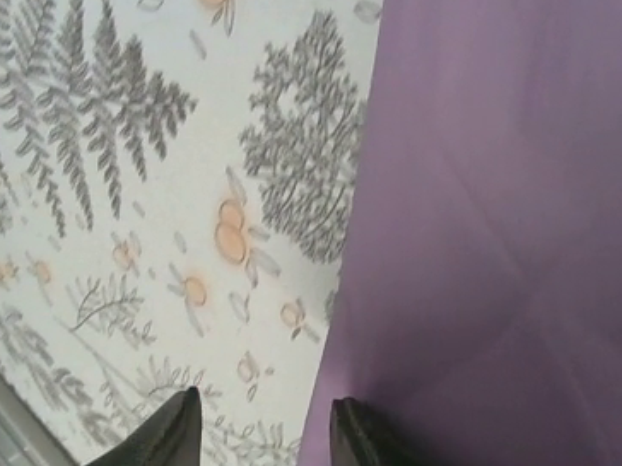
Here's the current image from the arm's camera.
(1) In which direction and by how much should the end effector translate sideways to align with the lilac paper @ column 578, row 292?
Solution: 0.053 m to the right
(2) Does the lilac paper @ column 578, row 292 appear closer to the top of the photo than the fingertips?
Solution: yes
